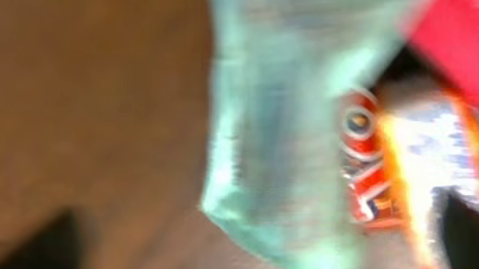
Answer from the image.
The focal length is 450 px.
Relative to the TCP, is the teal packet near (x=316, y=0) off to the right? -> yes
Please tell me how far I should go up or down in the tool frame to center on the teal packet near (x=316, y=0). In centimeters, please. -> up: 3
